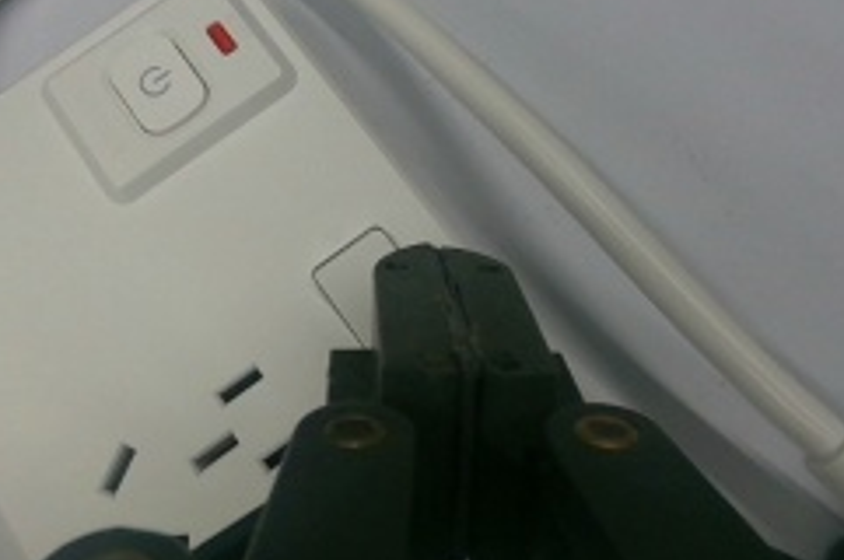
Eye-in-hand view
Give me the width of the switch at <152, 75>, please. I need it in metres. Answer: The breadth of the switch at <152, 75> is about 0.012 m.
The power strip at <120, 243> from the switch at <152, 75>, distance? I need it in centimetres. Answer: The power strip at <120, 243> and the switch at <152, 75> are 2.9 cm apart.
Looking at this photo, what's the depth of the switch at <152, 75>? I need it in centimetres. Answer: The range from the camera to the switch at <152, 75> is 13.0 cm.
